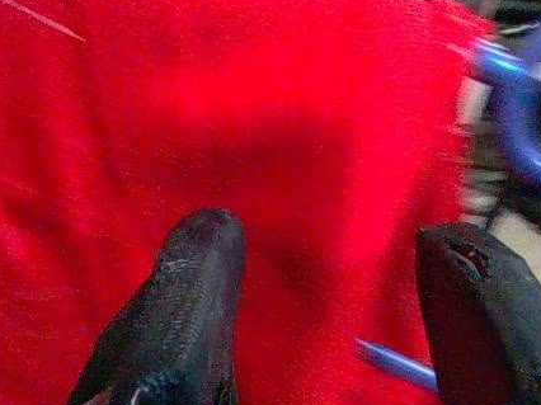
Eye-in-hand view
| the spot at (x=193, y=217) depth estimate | 3.6in |
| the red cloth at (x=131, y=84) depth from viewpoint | 4.5in |
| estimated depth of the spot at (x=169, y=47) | 4.4in |
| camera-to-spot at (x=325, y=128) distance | 4.1in |
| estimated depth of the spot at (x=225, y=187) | 4.5in |
